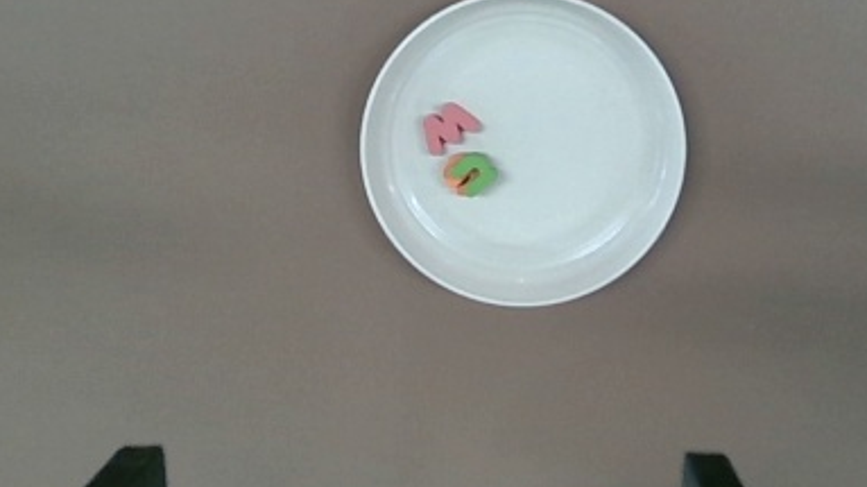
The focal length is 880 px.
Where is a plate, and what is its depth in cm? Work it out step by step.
Location: (571, 103)
Edges: (361, 148), (684, 148)
Span in the image = 684 - 361 = 323 px
Physical span ≈ 19.8 cm
Depth = focal length · physical span / span in the image = 880 · 19.8 / 323 = 53.9 cm
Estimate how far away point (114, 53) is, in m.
0.56
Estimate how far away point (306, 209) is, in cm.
57.7
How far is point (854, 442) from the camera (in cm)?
59.4
